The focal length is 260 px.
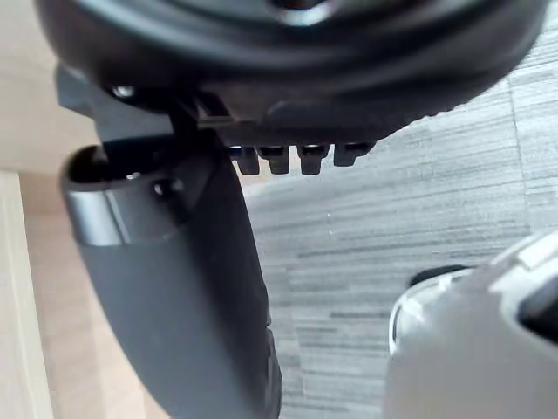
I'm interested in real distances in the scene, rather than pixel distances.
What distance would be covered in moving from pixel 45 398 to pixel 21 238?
0.583 feet

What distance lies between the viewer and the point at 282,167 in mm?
125

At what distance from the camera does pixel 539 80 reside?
0.465 metres

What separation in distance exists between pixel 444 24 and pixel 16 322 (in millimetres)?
422

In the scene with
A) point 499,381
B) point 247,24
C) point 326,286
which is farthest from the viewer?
point 326,286

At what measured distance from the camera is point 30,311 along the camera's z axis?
0.280 m

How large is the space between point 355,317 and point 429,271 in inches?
7.47

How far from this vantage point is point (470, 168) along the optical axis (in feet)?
1.672

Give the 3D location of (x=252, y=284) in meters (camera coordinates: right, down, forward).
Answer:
(-0.008, 0.018, 0.068)

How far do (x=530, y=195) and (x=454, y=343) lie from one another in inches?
19.83

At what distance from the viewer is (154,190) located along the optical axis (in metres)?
0.046

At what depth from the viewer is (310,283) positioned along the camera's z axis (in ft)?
2.100

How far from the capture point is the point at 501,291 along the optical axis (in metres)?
0.151

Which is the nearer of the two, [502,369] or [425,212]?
[502,369]

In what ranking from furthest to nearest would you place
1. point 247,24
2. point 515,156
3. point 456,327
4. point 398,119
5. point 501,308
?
point 515,156 → point 456,327 → point 501,308 → point 398,119 → point 247,24

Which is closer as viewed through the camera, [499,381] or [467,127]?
[499,381]

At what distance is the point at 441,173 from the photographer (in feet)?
1.732

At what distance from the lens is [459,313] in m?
0.172

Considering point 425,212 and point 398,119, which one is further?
point 425,212

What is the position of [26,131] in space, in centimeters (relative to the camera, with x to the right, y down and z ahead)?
(-21.8, -6.9, 21.8)

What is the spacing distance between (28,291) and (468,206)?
2.246ft

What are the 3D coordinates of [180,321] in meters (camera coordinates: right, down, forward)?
(-0.022, 0.022, 0.055)

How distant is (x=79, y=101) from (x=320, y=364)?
2.345 ft
